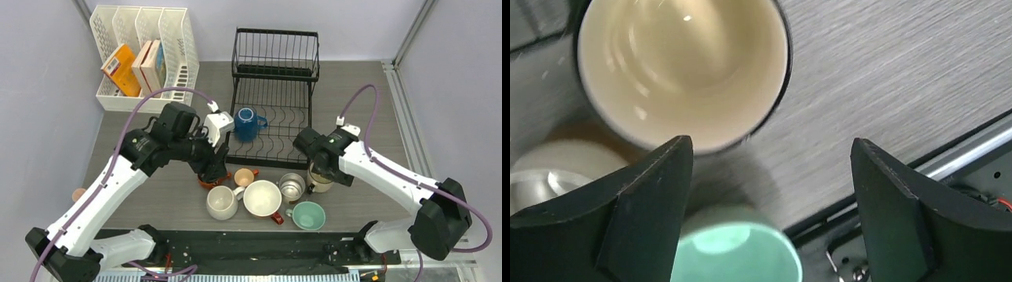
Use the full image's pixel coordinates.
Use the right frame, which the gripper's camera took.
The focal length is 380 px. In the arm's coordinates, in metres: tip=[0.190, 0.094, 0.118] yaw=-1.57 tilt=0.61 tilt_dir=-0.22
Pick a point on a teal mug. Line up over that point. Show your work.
Teal mug: at (728, 280)
Going straight down, the gripper lands at: (762, 124)
Gap right in the image ≈ -0.018 m
Gap up in the image ≈ -0.135 m
Image right, in the arm's axes = (cos(yaw), sin(yaw)) = (cos(-1.57), sin(-1.57)) = (0.001, -1.000)
Image up, in the arm's axes = (-sin(yaw), cos(yaw)) = (1.000, 0.001)
Move = gap right · image right + gap up · image up = -0.018 · (0.001, -1.000) + (-0.135) · (1.000, 0.001) = (-0.135, 0.018) m
Goal = tip + move = (0.190, 0.094) + (-0.135, 0.018) = (0.055, 0.112) m
Distance to move = √((-0.135)² + 0.018²) = 0.136 m
Lined up to begin with (within 0.02 m)? 0.136 ≥ 0.02, so no
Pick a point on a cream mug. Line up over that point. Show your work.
Cream mug: at (684, 45)
Going straight down, the gripper lands at: (762, 124)
Gap right in the image ≈ -0.041 m
Gap up in the image ≈ 0.026 m
Image right, in the arm's axes = (cos(yaw), sin(yaw)) = (cos(-1.57), sin(-1.57)) = (0.001, -1.000)
Image up, in the arm's axes = (-sin(yaw), cos(yaw)) = (1.000, 0.001)
Move = gap right · image right + gap up · image up = -0.041 · (0.001, -1.000) + 0.026 · (1.000, 0.001) = (0.026, 0.041) m
Goal = tip + move = (0.190, 0.094) + (0.026, 0.041) = (0.216, 0.135) m
Distance to move = √(0.026² + 0.041²) = 0.049 m
Lined up to begin with (within 0.02 m)? 0.049 ≥ 0.02, so no
